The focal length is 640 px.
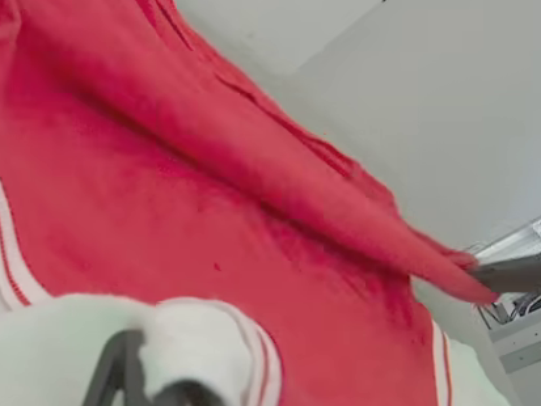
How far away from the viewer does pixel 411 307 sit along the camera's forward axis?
0.407 m

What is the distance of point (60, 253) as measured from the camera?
0.191 meters

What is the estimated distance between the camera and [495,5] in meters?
0.904

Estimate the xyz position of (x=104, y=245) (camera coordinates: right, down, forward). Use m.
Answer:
(-0.057, 0.014, 0.216)

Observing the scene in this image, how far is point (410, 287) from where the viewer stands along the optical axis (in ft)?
1.371

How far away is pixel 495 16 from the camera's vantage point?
92.2cm

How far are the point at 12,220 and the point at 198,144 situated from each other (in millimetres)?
113

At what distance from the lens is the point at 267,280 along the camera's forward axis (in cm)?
29.8

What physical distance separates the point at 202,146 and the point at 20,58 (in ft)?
0.279

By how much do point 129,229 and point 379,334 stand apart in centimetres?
17.8

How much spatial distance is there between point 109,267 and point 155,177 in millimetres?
61

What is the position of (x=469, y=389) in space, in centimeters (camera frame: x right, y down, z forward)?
(12.3, 11.8, 42.4)

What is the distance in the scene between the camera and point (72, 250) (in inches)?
7.79

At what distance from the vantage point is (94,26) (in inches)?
9.07

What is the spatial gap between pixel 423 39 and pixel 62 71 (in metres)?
0.752

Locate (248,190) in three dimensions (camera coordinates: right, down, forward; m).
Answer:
(-0.011, -0.006, 0.308)

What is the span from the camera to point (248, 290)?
282 mm
